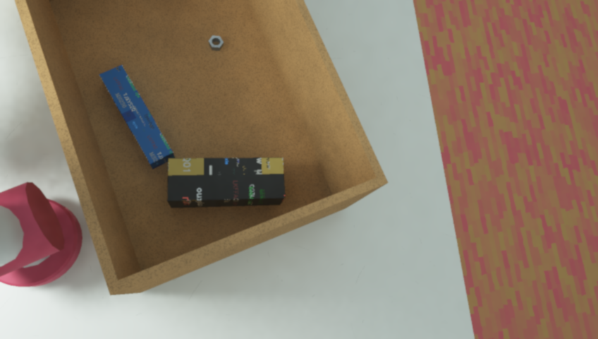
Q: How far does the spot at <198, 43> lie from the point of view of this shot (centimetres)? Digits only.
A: 86.9
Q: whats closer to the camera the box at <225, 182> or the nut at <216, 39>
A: box
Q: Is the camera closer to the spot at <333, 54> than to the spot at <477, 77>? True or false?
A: True.
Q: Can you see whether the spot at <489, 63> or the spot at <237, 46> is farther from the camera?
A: spot at <489, 63>
